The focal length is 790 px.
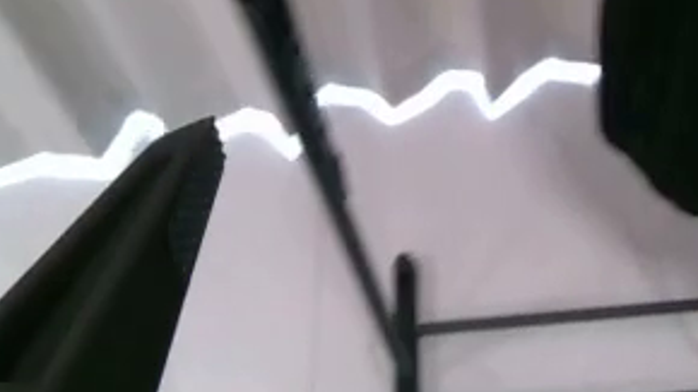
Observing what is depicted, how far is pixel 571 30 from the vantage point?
1324 millimetres

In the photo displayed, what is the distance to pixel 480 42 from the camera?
132.5 cm

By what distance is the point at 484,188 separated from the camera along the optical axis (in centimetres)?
127.6

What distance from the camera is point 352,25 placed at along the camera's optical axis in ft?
4.299

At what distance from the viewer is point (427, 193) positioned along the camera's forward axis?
1.297 meters

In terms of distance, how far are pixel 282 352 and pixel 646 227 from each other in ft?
1.941

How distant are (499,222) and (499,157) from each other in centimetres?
12.6

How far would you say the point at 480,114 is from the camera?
134.6 cm

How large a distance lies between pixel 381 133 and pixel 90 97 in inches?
20.85

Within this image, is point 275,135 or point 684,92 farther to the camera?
point 275,135

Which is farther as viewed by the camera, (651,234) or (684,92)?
(651,234)

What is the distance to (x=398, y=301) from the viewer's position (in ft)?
3.896

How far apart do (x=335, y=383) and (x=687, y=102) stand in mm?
673

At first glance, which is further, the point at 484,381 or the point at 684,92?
the point at 484,381

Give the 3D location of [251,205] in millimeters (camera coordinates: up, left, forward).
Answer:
(-15, 156, 1347)

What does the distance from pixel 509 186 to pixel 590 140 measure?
16.6 centimetres

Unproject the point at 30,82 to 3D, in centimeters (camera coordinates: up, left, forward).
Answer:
(19.2, 52.6, 138.4)

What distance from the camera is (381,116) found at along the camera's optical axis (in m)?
1.387

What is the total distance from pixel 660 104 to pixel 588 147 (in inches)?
21.58

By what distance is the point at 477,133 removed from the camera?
4.364 feet

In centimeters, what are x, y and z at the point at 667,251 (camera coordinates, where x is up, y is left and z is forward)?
(-8.7, -49.6, 116.0)
